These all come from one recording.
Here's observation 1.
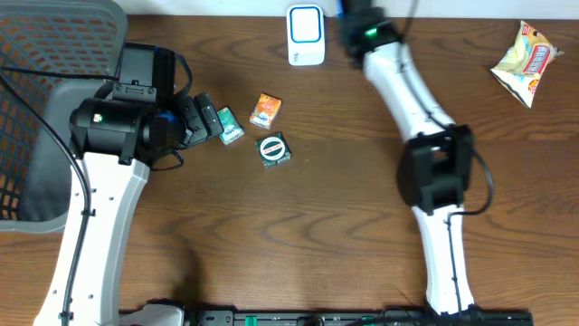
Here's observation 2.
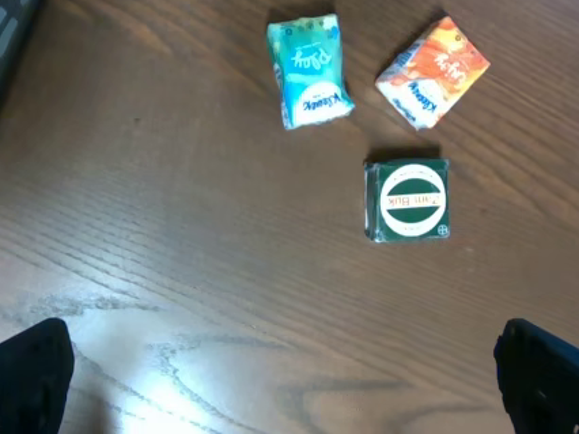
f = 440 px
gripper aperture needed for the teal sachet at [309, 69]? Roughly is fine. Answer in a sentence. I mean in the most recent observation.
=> The teal sachet at [309, 69] is approximately 5 cm in width.
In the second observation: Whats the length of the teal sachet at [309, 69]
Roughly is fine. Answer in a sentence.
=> The maximum extent of the teal sachet at [309, 69] is roughly 7 cm.
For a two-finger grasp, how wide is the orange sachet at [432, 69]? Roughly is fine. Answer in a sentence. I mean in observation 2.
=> The true width of the orange sachet at [432, 69] is 7 cm.
